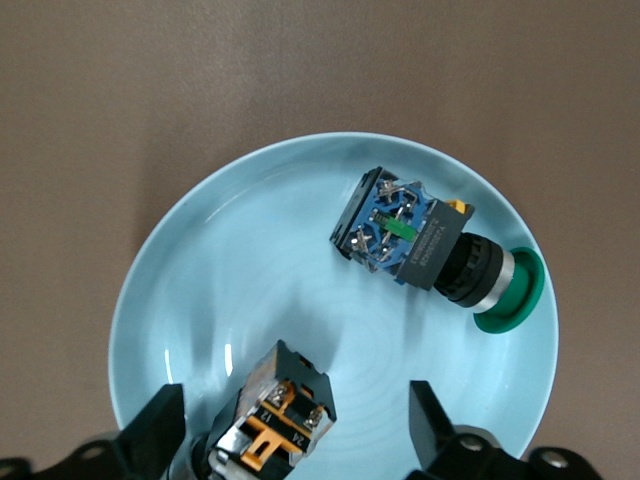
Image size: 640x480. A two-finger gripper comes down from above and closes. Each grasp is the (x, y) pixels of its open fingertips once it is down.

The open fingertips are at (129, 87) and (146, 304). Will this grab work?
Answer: No

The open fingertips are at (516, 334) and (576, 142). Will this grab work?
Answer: No

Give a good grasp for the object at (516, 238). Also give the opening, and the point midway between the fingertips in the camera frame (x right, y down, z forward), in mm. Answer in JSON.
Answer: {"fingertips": [[357, 292], [392, 111]], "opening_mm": 75, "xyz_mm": [21, -16, 159]}

